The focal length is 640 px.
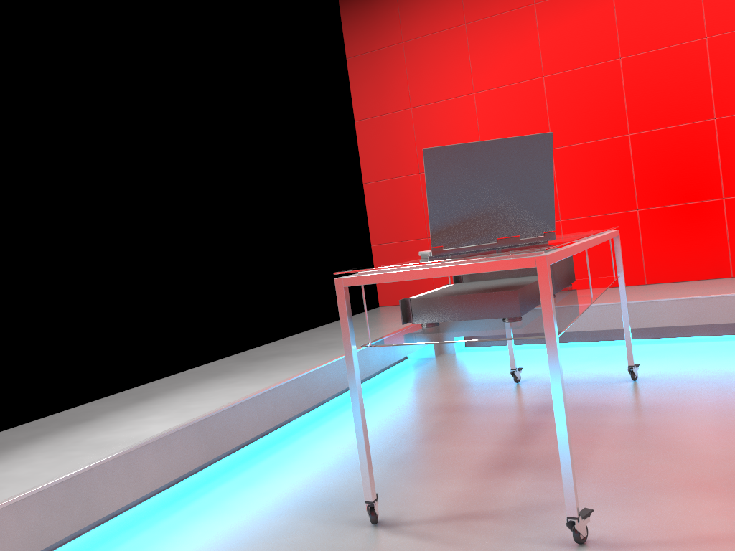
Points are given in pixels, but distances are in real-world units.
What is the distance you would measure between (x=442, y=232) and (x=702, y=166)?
3067mm

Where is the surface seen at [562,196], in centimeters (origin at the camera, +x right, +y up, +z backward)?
(135, 55, -442)

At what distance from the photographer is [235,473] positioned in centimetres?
230

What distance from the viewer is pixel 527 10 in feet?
14.4

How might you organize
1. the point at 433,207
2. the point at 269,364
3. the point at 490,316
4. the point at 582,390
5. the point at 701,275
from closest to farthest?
the point at 433,207 < the point at 490,316 < the point at 582,390 < the point at 269,364 < the point at 701,275

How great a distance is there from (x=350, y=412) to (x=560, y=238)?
1356 millimetres

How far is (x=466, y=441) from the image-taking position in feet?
7.55

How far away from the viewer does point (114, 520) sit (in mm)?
1996

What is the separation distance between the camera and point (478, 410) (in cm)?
268

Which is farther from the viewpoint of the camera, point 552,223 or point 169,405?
point 169,405

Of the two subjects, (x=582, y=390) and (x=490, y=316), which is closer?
(x=490, y=316)

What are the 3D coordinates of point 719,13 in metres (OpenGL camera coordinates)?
(2.15, 1.60, -3.89)

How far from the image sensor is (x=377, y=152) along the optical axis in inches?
198

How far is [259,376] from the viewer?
9.08ft

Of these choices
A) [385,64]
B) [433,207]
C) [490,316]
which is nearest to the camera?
[433,207]

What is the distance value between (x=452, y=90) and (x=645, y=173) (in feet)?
4.87

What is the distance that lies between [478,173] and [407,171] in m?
3.32

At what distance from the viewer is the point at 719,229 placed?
4005 mm

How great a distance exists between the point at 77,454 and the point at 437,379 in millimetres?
1938

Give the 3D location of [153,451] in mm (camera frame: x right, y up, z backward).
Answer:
(-653, -537, -1939)

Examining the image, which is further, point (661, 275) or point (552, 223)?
point (661, 275)

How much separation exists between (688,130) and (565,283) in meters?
2.28

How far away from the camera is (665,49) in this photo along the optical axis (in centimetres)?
404
